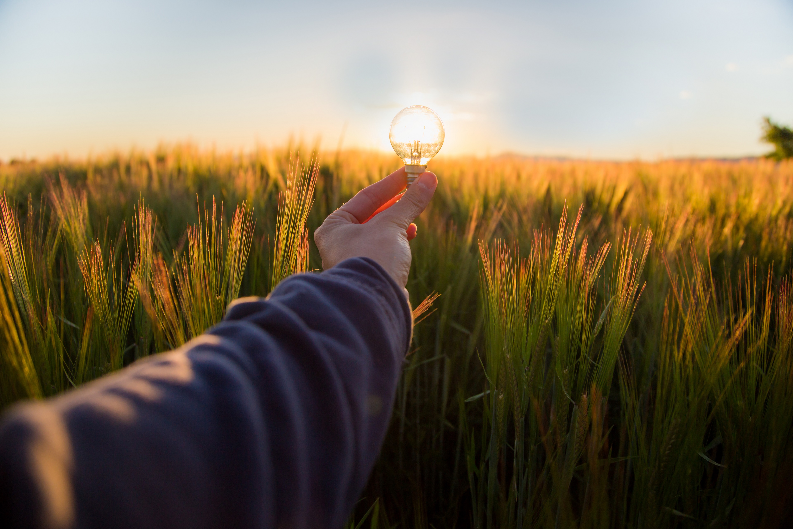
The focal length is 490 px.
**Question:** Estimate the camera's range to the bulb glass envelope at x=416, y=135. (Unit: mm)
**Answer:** ~401 millimeters

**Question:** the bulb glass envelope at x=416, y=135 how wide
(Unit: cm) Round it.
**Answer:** ~5 centimeters

